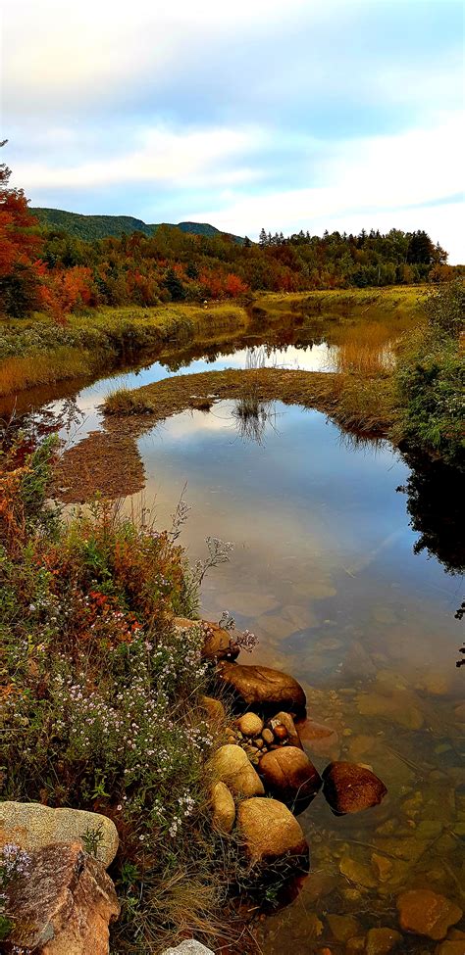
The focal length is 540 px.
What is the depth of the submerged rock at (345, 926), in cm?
343.6
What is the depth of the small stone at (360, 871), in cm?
373.8
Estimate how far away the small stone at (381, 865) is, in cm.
376.4
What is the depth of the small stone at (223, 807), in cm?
385.2
